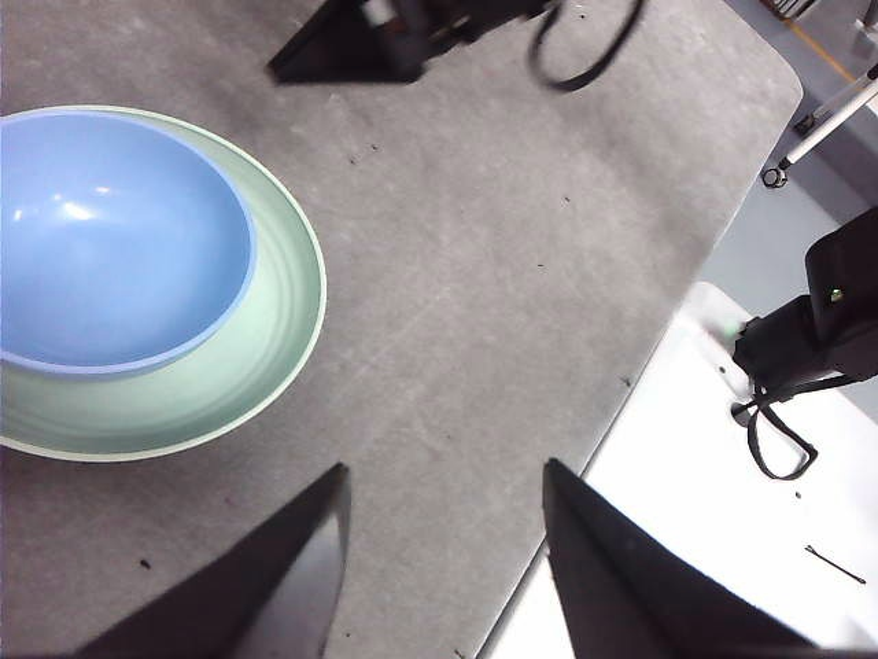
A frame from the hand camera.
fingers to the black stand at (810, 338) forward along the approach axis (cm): 31
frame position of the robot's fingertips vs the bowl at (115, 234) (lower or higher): lower
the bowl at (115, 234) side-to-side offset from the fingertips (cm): left 17
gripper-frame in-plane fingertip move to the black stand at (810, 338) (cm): right 25; down 9
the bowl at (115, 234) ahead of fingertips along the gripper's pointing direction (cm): 21
